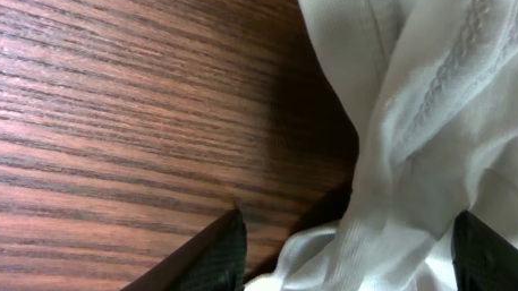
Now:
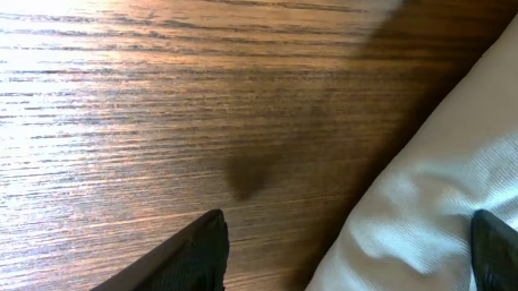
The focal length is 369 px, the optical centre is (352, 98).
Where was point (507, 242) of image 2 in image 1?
on the gripper
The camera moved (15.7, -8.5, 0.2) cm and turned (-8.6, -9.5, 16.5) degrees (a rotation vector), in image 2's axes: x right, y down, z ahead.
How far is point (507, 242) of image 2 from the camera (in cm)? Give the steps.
Same point in image 1: it moves with the camera, so can't triangulate
Depth ≈ 7.4 cm
